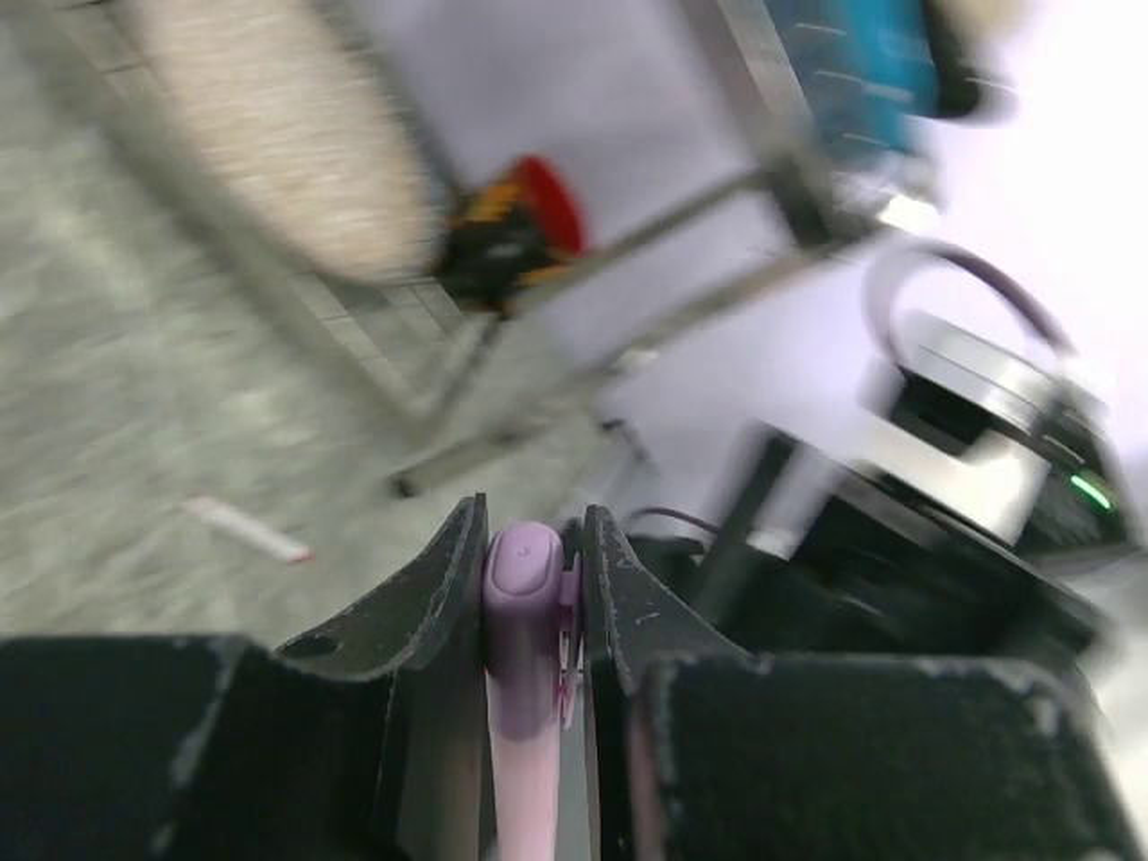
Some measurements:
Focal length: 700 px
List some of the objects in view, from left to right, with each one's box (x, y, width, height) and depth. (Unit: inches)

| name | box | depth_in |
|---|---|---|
| metal frame | [9, 0, 874, 495] | 14.9 |
| white marker | [183, 497, 131, 66] | 17.0 |
| red and black cup | [432, 156, 155, 160] | 22.4 |

